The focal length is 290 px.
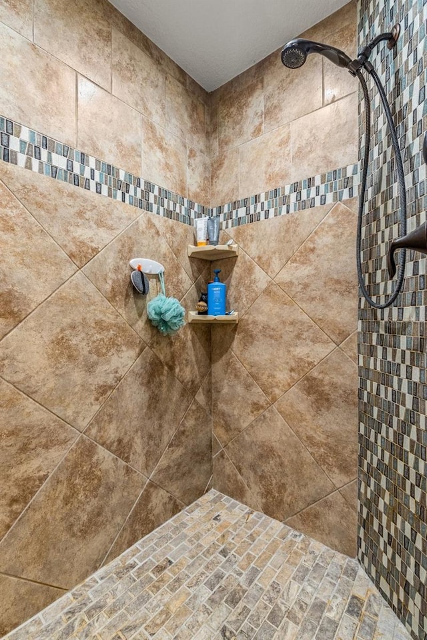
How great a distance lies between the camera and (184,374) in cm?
158

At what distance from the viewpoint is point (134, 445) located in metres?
1.33

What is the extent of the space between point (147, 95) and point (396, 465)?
73.7 inches

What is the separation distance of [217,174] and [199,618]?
2.02 m

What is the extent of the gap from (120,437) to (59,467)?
26 centimetres

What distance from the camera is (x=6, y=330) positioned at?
3.12ft

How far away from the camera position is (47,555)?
104 cm

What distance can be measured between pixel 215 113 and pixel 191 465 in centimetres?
204

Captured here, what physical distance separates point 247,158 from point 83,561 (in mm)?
1994

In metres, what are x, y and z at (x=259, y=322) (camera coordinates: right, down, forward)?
(0.24, 0.01, 1.54)

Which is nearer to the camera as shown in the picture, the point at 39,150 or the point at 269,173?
the point at 39,150

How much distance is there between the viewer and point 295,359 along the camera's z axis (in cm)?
141

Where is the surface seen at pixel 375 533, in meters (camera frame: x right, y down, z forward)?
(0.62, 0.81, 1.11)

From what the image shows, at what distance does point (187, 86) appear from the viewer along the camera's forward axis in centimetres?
161

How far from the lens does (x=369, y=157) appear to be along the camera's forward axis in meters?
1.17

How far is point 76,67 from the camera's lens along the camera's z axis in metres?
1.13

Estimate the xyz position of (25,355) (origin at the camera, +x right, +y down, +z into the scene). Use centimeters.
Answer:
(-64, 12, 99)

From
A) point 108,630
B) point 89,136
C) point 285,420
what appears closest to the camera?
point 108,630

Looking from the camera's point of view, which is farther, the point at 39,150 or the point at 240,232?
the point at 240,232

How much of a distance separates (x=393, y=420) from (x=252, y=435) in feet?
2.46

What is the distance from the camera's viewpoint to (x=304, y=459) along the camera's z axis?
138 cm

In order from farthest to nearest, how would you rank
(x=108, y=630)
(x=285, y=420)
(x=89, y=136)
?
(x=285, y=420) > (x=89, y=136) > (x=108, y=630)

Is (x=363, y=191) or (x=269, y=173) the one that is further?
(x=269, y=173)
